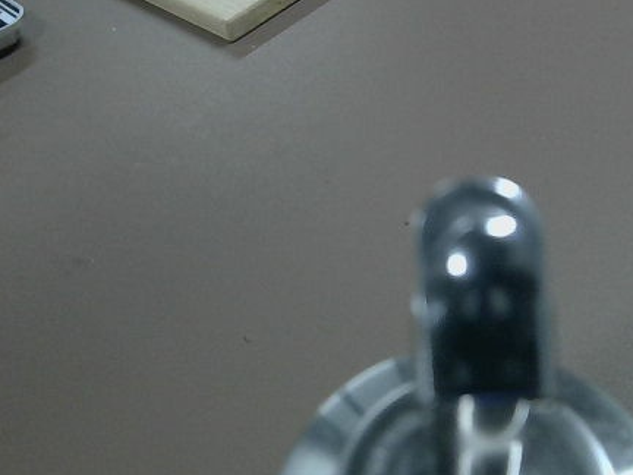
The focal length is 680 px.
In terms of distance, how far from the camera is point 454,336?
0.447 feet

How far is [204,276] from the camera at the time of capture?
1.094 ft

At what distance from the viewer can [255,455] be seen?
268 millimetres

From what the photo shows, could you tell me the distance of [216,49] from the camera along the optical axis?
1.520 feet

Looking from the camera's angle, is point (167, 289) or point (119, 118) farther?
point (119, 118)

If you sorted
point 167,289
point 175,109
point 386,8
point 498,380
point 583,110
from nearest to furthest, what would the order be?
point 498,380, point 167,289, point 583,110, point 175,109, point 386,8

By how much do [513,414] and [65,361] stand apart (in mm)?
230

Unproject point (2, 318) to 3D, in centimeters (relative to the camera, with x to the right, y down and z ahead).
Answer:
(-15.1, 3.9, 33.9)

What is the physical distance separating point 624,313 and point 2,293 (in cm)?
29.5

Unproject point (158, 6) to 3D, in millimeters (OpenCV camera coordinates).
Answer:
(-117, -172, 510)

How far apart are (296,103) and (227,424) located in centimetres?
20.4

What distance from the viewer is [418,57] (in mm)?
417

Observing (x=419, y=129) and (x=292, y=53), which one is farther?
(x=292, y=53)

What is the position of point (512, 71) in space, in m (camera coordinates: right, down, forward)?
(0.116, -0.099, 0.392)

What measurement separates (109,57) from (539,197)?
1.032ft

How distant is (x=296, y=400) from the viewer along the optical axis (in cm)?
28.0

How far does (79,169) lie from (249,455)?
8.49 inches

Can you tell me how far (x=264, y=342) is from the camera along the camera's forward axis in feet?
0.99

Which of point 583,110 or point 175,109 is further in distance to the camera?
point 175,109

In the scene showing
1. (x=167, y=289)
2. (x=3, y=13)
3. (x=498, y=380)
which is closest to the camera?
(x=498, y=380)

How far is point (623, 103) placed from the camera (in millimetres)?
357

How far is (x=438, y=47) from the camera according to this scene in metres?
0.42

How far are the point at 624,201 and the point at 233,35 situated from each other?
279 millimetres
